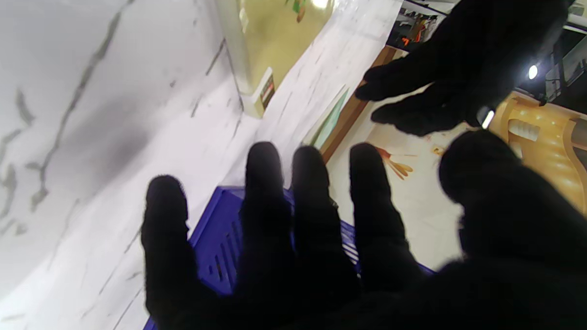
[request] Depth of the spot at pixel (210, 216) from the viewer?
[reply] Roughly 9.5in.
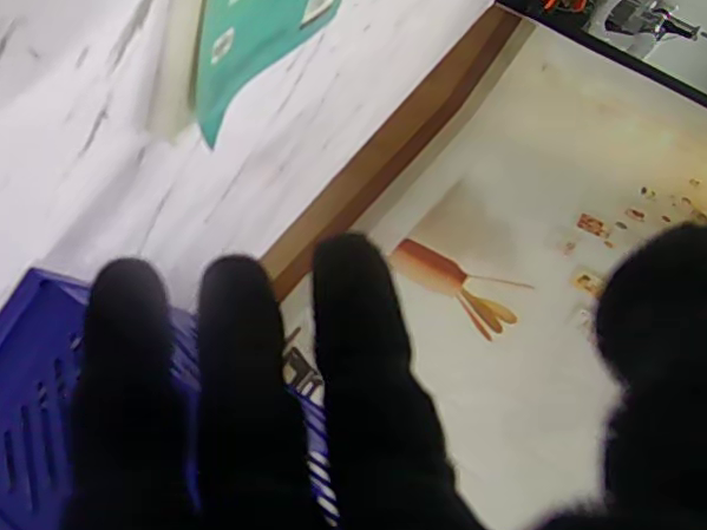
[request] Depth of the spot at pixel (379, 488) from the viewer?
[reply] Roughly 3.9in.
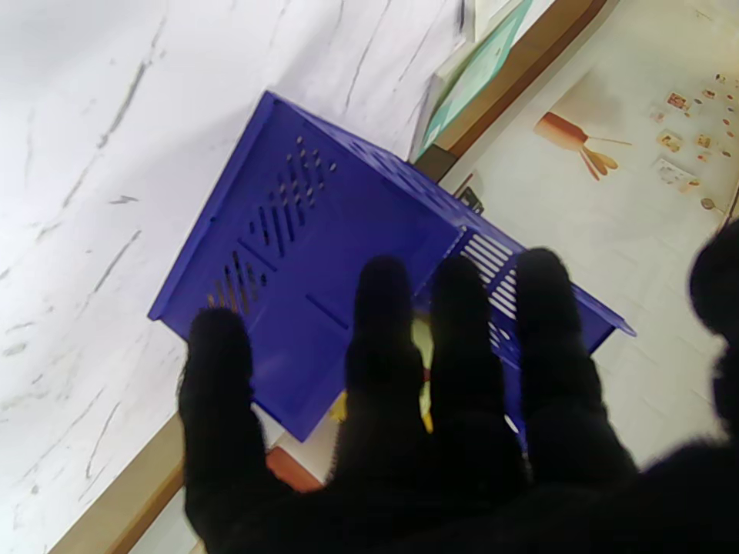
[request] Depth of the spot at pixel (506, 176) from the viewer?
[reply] Roughly 24.9in.
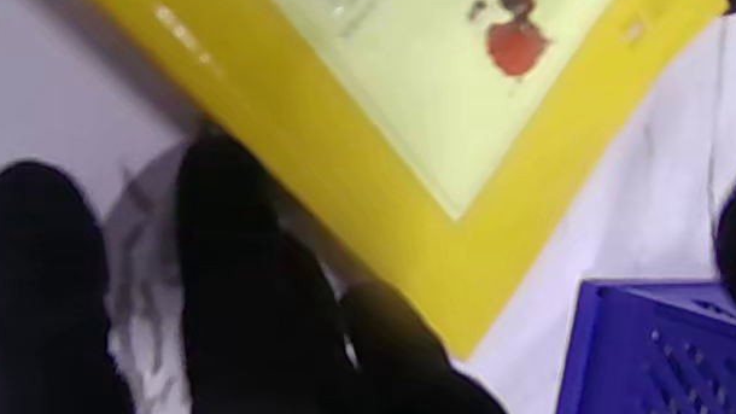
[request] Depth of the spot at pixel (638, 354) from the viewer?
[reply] Roughly 8.9in.
